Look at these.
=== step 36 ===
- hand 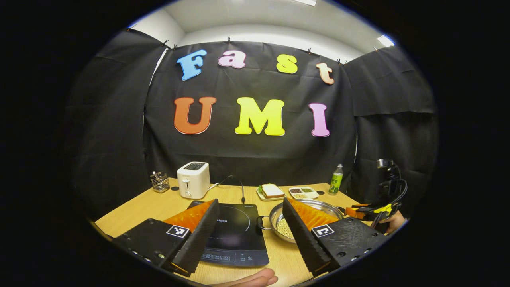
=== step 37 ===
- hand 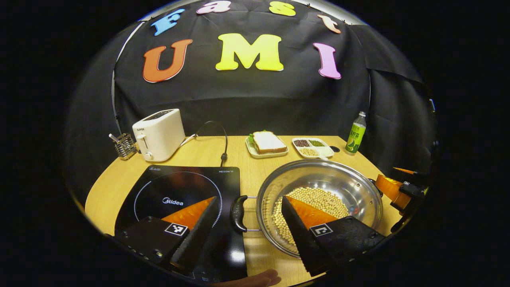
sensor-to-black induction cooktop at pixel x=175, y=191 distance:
20.9 centimetres
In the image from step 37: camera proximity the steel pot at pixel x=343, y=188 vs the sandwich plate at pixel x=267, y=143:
the steel pot
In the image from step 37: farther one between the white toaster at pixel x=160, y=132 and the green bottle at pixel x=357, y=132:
the green bottle
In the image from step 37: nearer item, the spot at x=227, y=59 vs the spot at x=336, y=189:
the spot at x=336, y=189
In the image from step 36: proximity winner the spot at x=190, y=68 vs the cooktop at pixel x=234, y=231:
the cooktop at pixel x=234, y=231
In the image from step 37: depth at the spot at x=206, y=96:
56.5 centimetres
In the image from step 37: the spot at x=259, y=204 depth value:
17.8 centimetres
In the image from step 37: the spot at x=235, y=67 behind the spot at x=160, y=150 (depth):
18.8 centimetres
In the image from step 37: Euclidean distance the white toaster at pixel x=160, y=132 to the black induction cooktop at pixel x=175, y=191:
23.8 centimetres
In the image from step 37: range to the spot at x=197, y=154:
43.4 centimetres
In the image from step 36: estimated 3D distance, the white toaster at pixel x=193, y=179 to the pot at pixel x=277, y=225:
40.5 centimetres
